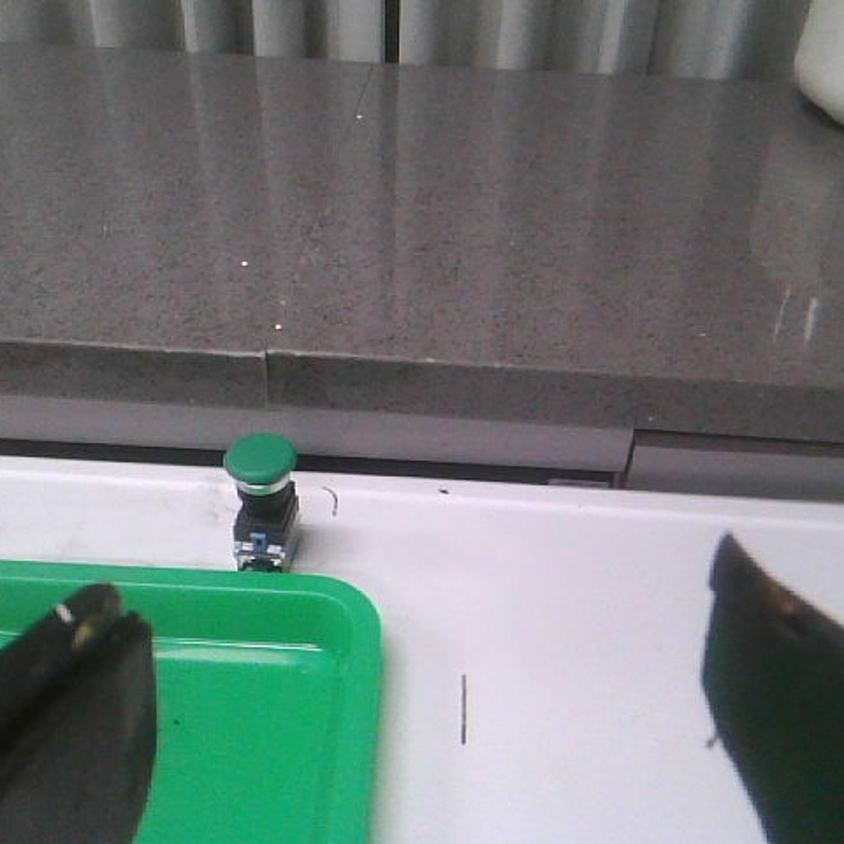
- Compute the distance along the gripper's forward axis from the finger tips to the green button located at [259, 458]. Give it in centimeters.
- About 32 centimeters.
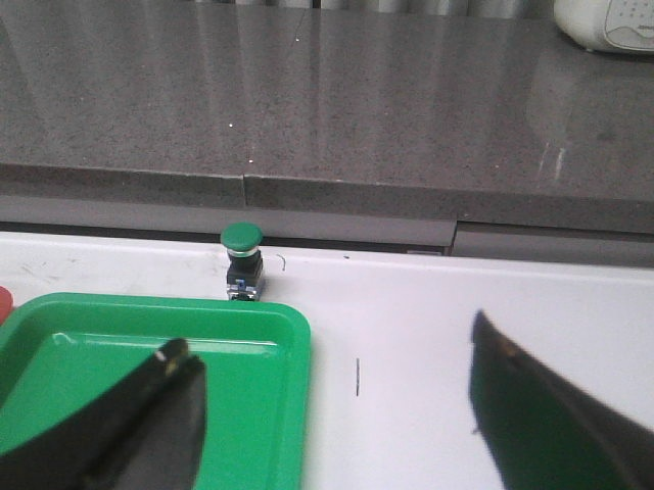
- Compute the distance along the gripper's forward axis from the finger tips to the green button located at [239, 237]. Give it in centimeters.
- About 33 centimeters.
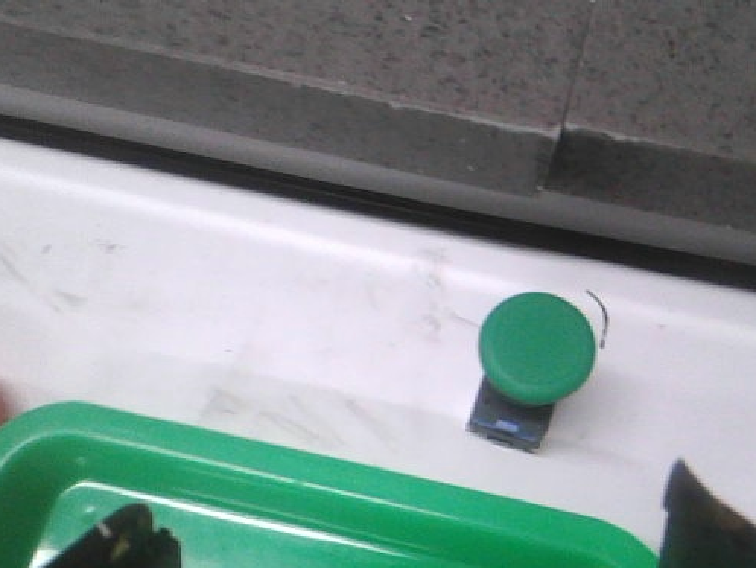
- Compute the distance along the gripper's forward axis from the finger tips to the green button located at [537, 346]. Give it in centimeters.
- About 13 centimeters.
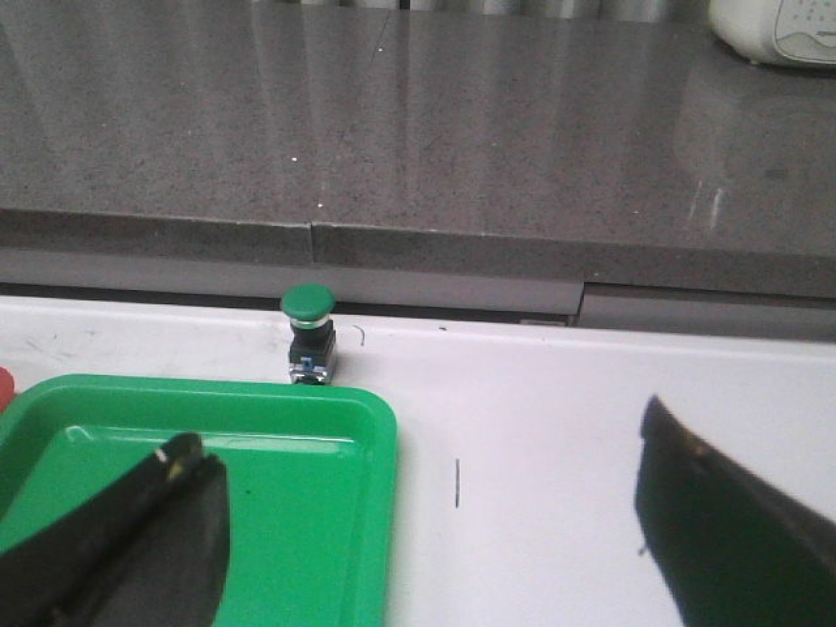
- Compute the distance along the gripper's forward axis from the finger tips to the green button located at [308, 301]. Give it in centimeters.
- About 33 centimeters.
